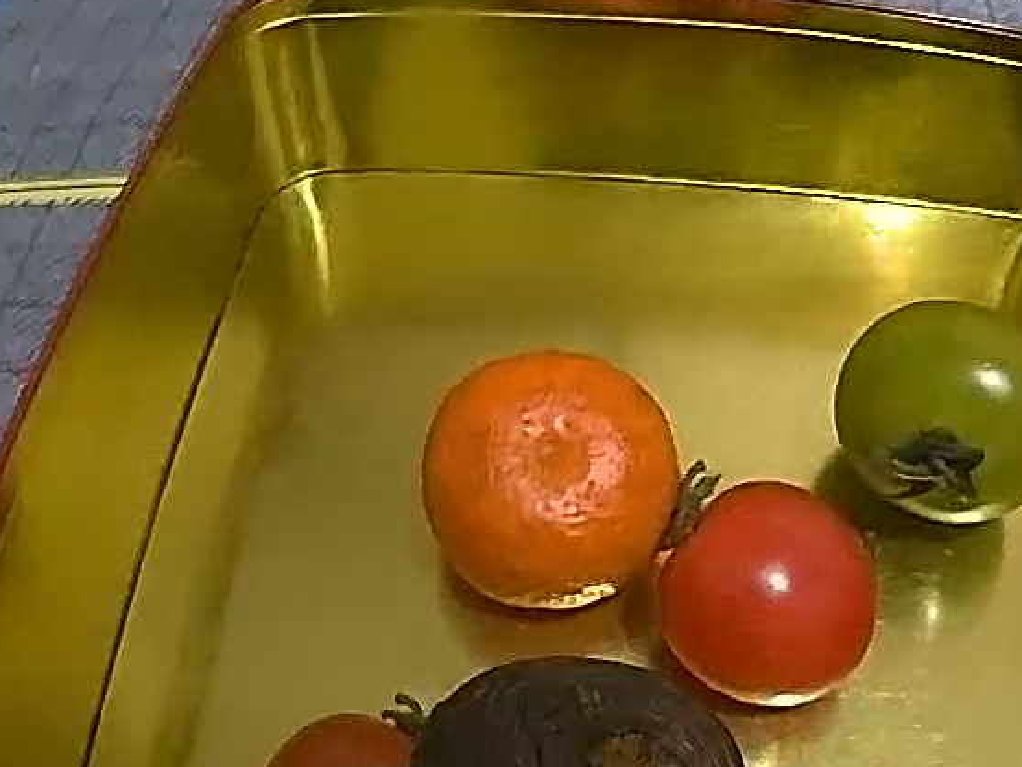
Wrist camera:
For the glossy gold metal tin seen at x=384, y=192 to get to the orange citrus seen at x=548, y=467, it must be dragged across the image to the right.
Sliding the orange citrus over to the glossy gold metal tin seen at x=384, y=192 would move it in the image in this vertical direction: up.
